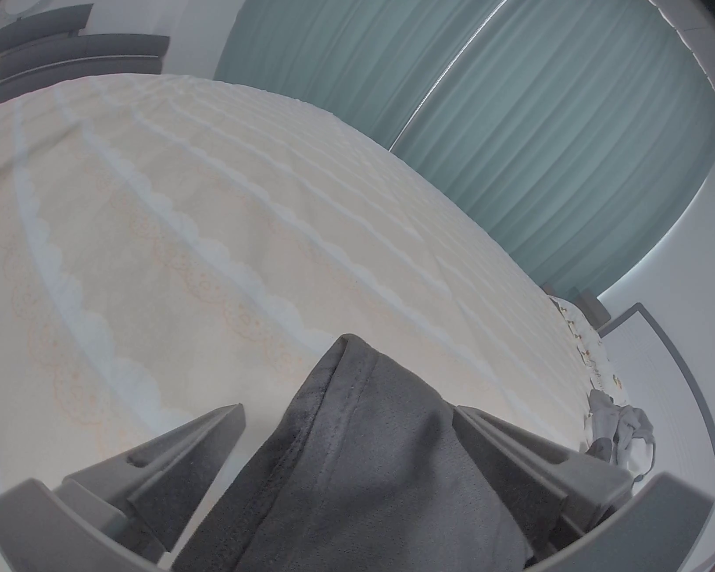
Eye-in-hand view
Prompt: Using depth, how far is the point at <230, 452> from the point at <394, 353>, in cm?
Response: Approx. 10.6 cm

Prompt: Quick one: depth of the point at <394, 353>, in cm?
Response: Approx. 14.1 cm

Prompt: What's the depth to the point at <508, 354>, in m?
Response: Approx. 0.246 m

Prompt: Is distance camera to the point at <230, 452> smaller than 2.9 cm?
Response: No

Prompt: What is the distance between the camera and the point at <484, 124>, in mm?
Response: Approx. 1020 mm

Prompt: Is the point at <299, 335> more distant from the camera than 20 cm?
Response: No

